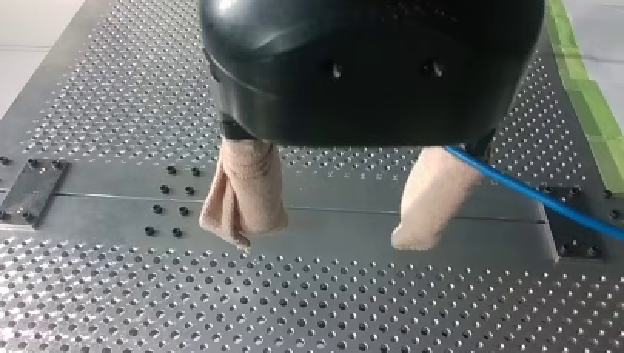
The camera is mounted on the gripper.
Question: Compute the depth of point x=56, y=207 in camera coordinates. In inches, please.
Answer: 21.5

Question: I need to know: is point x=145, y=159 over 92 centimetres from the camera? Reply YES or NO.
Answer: NO

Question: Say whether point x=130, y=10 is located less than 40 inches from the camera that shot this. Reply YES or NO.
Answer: YES

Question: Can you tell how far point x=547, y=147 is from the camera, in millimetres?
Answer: 609

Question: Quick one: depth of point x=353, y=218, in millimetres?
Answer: 536

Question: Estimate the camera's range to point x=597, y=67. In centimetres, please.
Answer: 72.6

